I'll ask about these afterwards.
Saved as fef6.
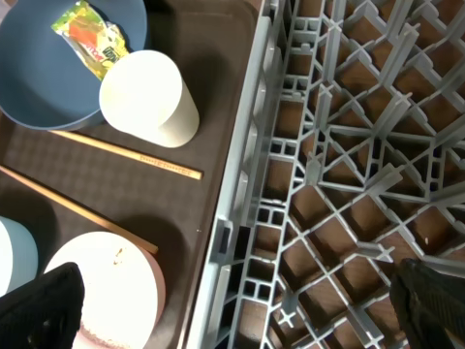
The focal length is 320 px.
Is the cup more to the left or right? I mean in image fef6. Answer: left
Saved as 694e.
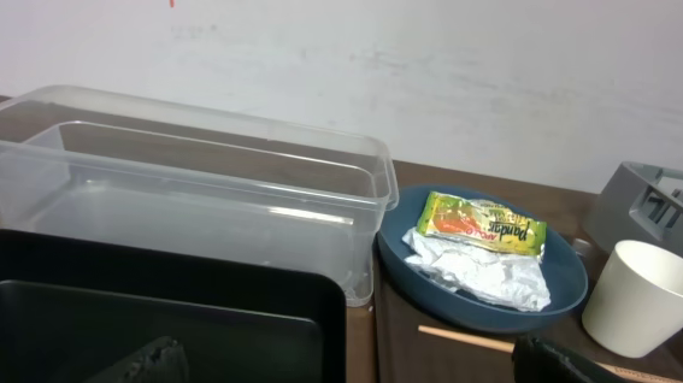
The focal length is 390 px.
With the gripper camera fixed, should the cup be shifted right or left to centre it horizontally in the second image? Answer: left
